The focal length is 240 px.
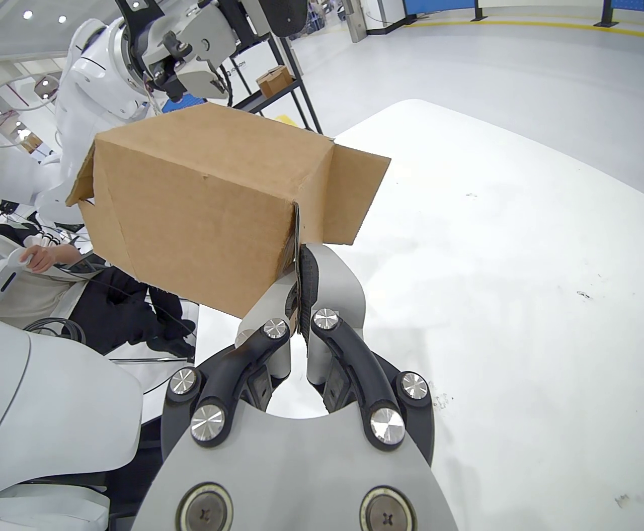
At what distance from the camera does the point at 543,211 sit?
264 mm

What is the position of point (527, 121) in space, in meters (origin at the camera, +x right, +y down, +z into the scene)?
(1.271, -0.772, 1.296)

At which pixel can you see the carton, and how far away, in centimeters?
[200, 211], 9.8 centimeters

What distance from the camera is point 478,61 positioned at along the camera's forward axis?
1.94 m

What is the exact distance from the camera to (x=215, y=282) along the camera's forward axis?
0.398 feet

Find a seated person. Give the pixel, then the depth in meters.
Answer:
(44, 282), 0.841 meters

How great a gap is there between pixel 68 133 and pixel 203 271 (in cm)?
33.5

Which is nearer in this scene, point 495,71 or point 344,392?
point 344,392

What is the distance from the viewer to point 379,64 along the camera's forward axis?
9.050 feet

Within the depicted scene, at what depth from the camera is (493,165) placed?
33.8cm

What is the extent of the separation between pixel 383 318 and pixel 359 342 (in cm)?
21.7

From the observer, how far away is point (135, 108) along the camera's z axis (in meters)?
0.28

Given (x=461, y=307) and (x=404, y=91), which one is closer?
(x=461, y=307)

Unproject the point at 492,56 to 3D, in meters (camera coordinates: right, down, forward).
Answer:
(1.577, -1.702, 1.893)

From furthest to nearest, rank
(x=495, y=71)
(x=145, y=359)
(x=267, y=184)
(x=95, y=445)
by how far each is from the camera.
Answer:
(x=495, y=71) > (x=145, y=359) > (x=95, y=445) > (x=267, y=184)

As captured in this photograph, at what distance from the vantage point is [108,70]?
23.6cm

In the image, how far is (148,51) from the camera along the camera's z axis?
18.8cm

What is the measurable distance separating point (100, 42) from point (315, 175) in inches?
12.51

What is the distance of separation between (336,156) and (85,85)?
12.38 inches
